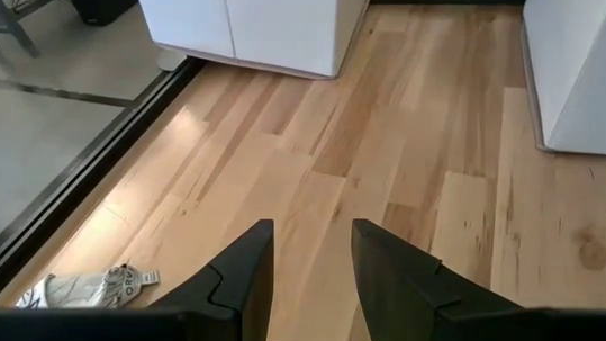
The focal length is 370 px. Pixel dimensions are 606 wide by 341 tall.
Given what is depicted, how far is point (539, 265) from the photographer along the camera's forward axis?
11.06 inches

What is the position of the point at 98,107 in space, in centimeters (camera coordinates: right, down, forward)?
(-127.8, -39.3, 219.8)

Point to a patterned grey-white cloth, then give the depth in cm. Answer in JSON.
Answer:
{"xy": [79, 289], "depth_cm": 31.3}

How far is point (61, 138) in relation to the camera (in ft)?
6.655

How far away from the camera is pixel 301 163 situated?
0.388 metres

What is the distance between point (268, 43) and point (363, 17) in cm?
19.6

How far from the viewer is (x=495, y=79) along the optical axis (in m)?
0.440

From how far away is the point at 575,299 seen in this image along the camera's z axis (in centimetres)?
26.1

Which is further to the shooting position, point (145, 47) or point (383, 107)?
point (145, 47)

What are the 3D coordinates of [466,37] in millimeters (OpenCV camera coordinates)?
(222, -181, 509)

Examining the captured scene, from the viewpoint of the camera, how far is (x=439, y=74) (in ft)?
1.510

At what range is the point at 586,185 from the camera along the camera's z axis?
0.323m

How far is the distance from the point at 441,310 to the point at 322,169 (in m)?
0.319

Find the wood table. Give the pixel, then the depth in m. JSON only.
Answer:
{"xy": [394, 137], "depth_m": 0.395}

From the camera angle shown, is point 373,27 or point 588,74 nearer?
point 588,74

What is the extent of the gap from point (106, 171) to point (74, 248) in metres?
0.104

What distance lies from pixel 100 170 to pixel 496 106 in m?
0.456

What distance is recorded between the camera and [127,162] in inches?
16.83

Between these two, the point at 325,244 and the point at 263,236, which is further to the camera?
the point at 325,244
